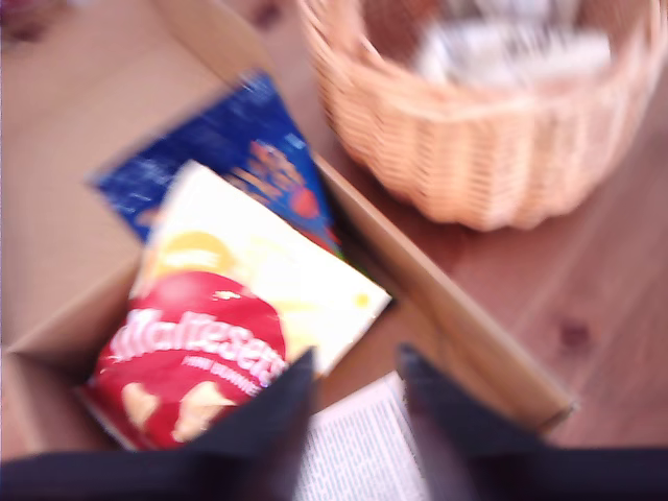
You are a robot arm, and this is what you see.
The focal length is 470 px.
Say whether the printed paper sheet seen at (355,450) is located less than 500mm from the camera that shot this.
yes
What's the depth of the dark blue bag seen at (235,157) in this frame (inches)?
I'd estimate 11in.
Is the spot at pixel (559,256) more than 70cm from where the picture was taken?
no
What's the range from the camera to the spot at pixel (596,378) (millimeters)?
It's roughly 260mm from the lens.
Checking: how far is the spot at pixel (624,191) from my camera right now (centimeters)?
Roughly 31cm from the viewpoint.
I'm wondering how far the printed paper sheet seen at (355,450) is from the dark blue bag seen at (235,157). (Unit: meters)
It comes to 0.18m.
